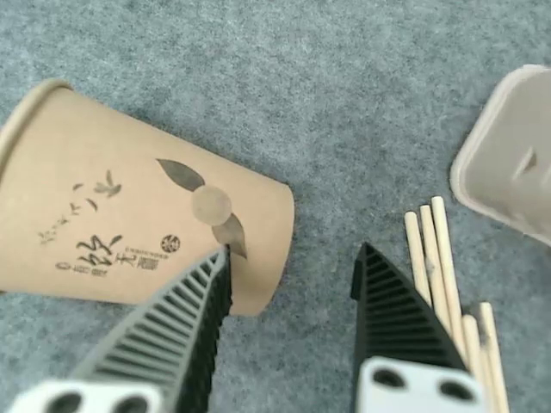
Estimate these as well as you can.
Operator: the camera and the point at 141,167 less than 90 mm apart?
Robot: no
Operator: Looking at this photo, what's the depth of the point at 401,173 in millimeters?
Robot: Maybe 206 mm.
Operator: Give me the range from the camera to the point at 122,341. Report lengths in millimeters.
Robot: It's roughly 85 mm from the lens.
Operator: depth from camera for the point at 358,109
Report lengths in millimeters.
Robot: The depth is 211 mm.
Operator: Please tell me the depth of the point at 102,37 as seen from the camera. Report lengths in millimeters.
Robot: Roughly 197 mm from the viewpoint.
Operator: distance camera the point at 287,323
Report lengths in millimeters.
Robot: About 180 mm from the camera.
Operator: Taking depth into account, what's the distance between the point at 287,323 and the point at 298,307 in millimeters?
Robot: They're about 9 mm apart.
